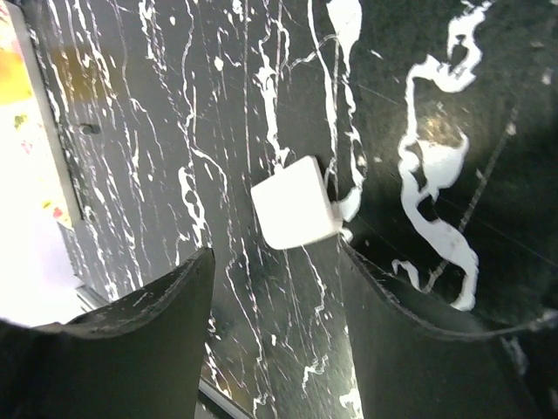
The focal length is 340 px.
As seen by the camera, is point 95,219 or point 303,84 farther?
point 95,219

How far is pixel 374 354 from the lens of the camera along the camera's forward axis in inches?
3.78

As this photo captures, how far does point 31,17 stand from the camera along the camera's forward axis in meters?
0.39

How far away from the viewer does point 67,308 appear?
69.7 cm

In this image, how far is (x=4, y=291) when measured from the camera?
623 mm

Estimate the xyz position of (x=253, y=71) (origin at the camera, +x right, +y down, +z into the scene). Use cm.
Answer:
(-1.4, -6.7, 16.2)

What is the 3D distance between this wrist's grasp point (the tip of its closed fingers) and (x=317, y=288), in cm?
3.7

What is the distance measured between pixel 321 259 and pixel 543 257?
8.9 cm

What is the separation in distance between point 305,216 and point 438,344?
10.6cm

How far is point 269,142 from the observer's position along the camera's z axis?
168mm

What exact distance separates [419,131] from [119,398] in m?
0.11

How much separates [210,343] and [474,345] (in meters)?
0.28

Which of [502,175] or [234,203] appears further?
[234,203]

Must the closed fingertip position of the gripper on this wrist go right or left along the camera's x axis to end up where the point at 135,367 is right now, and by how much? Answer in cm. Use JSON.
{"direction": "left", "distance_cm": 2.8}

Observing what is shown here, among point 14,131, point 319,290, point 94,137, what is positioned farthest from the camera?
point 14,131

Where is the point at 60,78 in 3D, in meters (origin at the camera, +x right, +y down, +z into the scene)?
(-0.250, -0.151, 0.381)

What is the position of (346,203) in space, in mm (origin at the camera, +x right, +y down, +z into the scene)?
(27, -4, 145)

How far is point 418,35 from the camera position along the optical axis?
106mm

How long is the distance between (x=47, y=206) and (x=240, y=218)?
0.58m

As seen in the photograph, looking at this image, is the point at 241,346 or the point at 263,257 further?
the point at 241,346

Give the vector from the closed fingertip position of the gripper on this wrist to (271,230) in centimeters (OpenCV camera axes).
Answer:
(-0.4, -1.0, 2.9)

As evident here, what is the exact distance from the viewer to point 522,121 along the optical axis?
0.09 meters

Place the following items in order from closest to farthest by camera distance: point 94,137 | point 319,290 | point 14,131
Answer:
point 319,290 < point 94,137 < point 14,131

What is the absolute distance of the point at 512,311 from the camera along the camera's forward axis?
110 mm

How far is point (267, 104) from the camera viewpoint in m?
0.16

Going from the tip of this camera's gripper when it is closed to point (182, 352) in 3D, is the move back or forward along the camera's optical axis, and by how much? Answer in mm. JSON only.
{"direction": "back", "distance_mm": 49}
